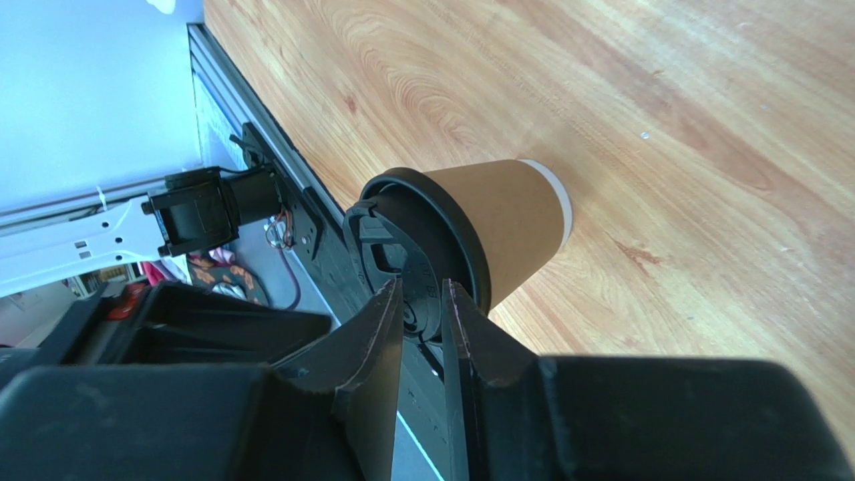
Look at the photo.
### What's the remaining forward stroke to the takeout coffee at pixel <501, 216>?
5.2 centimeters

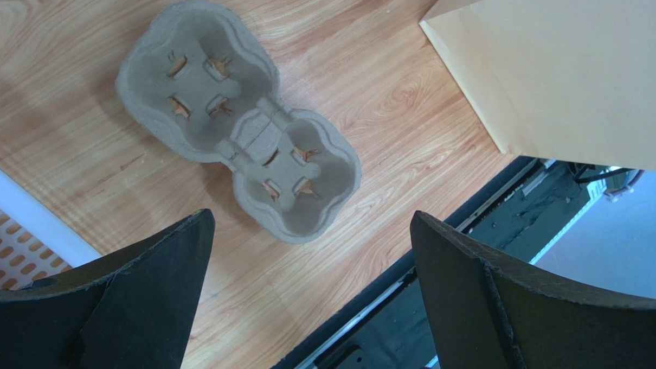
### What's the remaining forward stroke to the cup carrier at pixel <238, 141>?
11.8 centimeters

